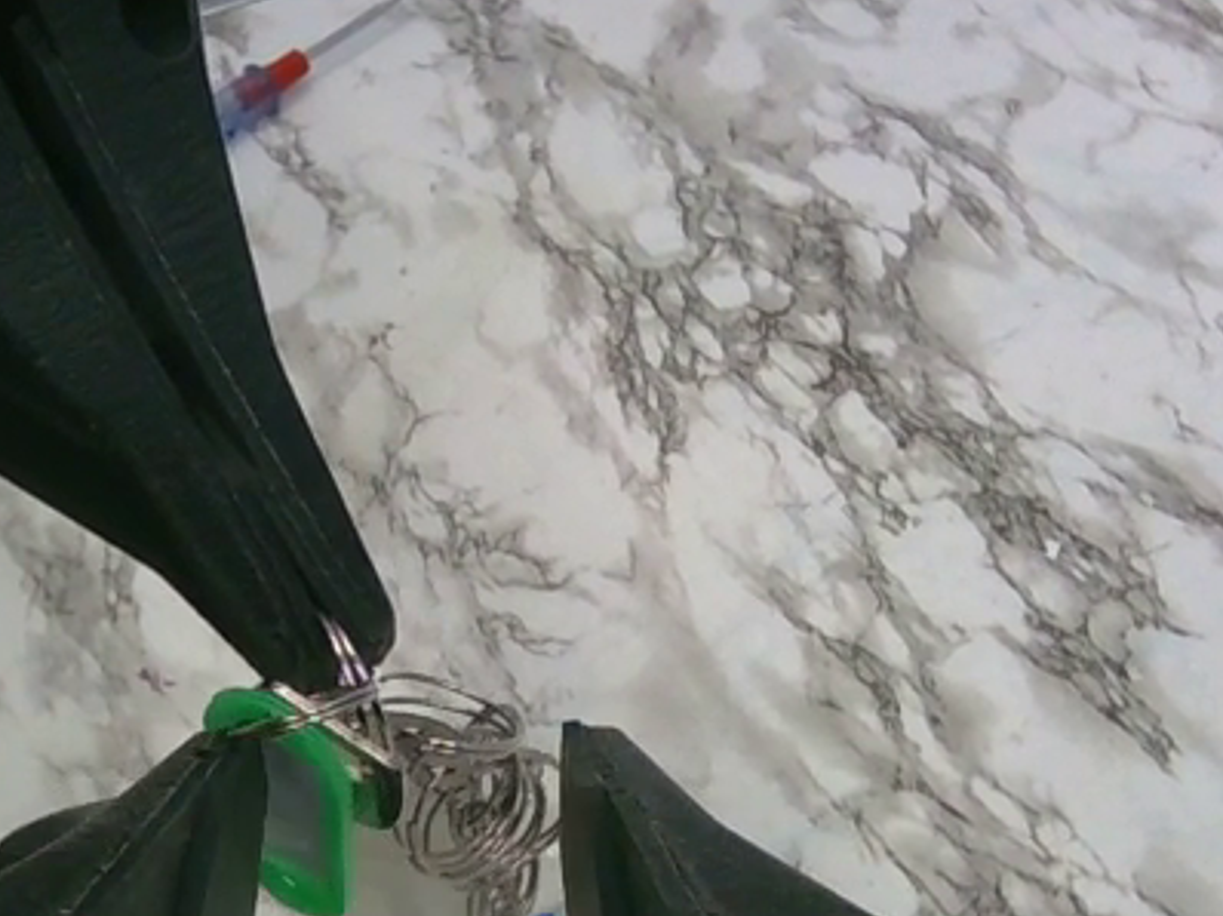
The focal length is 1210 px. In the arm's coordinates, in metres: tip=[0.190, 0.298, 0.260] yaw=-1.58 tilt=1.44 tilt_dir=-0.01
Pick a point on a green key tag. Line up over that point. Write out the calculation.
Green key tag: pixel (293, 816)
Spot straight below the gripper: (406, 773)
Gap right in the picture ≈ -0.015 m
Gap up in the picture ≈ -0.003 m
Picture right, in the arm's axes = (cos(yaw), sin(yaw)) = (cos(-1.58), sin(-1.58)) = (-0.009, -1.000)
Picture up, in the arm's axes = (-sin(yaw), cos(yaw)) = (1.000, -0.009)
Move = gap right * picture right + gap up * picture up = -0.015 * (-0.009, -1.000) + (-0.003) * (1.000, -0.009) = (-0.003, 0.015) m
Target = tip + move = (0.190, 0.298) + (-0.003, 0.015) = (0.187, 0.313) m
Distance to move = sqrt((-0.003)^2 + 0.015^2) = 0.015 m
Lined up already (within 0.02 m)? 0.015 < 0.02, so yes
